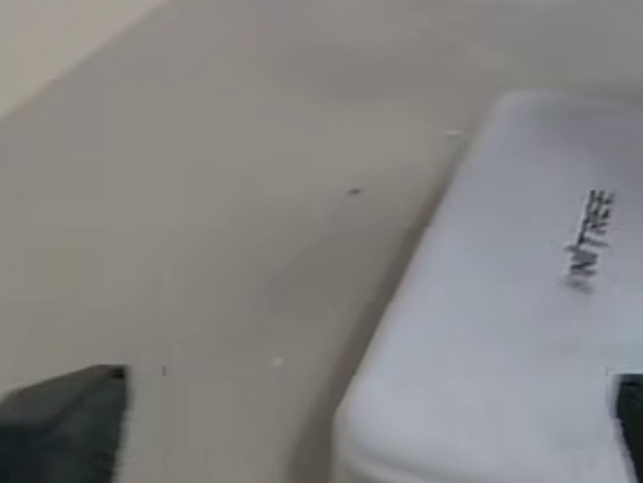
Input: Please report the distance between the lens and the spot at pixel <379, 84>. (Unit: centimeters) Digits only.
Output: 38
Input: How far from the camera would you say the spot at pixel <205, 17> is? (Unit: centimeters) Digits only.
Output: 44
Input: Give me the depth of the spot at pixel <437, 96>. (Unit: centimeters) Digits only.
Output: 37
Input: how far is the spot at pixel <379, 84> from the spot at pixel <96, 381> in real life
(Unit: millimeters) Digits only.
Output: 299
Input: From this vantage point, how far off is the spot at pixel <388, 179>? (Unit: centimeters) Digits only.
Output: 31
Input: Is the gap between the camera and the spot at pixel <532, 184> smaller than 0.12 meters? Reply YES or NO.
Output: NO
